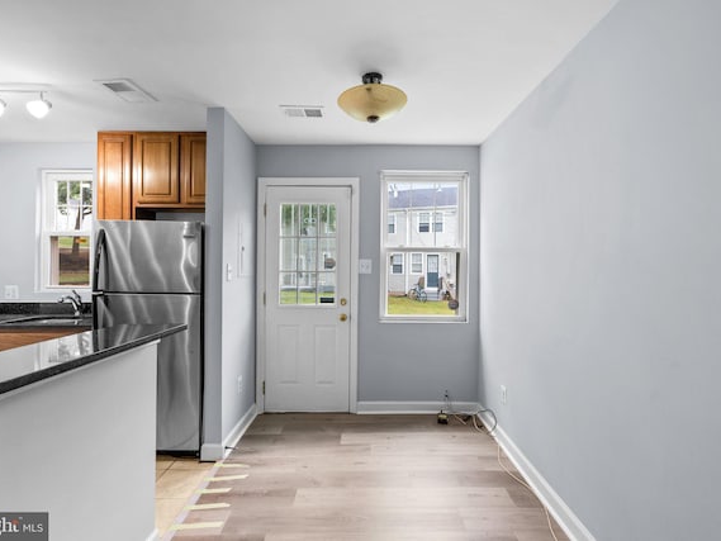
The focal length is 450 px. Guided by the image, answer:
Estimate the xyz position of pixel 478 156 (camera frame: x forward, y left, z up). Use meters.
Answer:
(4.22, -1.10, 1.07)

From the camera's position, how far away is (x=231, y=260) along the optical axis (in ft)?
11.5

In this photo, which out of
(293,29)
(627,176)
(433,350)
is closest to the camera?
(627,176)

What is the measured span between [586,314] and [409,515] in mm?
1447

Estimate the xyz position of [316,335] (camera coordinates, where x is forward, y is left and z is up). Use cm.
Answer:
(426, 42, -61)

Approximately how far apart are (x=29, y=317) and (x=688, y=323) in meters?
4.70

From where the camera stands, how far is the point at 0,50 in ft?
8.04

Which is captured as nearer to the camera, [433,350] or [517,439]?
[517,439]

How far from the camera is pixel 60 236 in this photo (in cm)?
431

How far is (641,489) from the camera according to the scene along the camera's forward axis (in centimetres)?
174

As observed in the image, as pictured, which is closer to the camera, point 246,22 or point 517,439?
point 246,22

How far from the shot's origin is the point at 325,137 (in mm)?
3989

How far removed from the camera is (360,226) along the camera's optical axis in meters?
4.24

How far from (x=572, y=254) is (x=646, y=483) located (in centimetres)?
110

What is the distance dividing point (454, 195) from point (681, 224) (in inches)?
112

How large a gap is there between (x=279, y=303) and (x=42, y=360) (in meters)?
2.90

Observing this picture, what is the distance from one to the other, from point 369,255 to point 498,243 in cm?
120

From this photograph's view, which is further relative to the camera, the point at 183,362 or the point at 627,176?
the point at 183,362

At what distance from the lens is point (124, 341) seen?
5.59ft

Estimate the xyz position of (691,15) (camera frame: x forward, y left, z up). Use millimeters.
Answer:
(1496, -1105, 851)

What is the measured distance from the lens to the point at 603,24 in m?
2.05

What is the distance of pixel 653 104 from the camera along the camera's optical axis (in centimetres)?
169

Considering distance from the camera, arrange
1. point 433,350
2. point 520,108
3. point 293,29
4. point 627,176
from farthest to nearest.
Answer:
1. point 433,350
2. point 520,108
3. point 293,29
4. point 627,176
